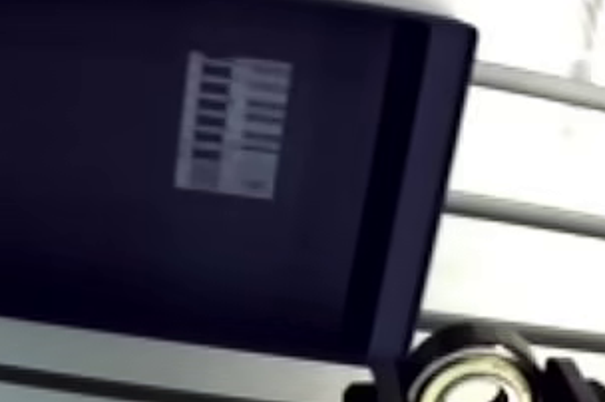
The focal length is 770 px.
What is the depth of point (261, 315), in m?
0.29
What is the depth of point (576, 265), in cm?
29.3
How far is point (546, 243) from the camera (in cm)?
28.9
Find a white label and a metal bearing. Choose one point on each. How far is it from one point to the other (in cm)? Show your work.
White label: pixel (235, 96), depth ≈ 25.7 cm
Metal bearing: pixel (472, 351), depth ≈ 17.1 cm
Offset across the image ≈ 10.7 cm
Depth offset = 25.7 - 17.1 = 8.6 cm
Distance = √(offset across the image² + depth offset²) = √(10.7² + 8.6²) = 13.7 cm
